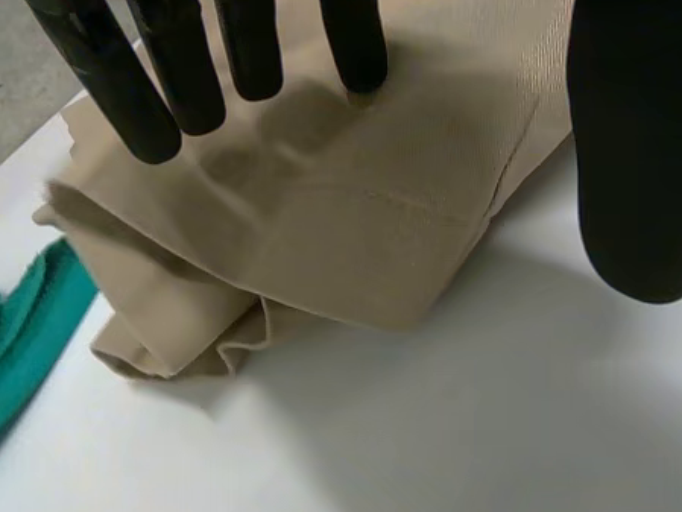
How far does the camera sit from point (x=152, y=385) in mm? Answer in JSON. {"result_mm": 185}
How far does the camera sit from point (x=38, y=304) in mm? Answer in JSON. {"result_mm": 241}
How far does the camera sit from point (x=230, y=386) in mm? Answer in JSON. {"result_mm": 169}
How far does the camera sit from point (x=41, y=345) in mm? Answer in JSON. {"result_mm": 227}
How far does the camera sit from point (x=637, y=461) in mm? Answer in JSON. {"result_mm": 111}
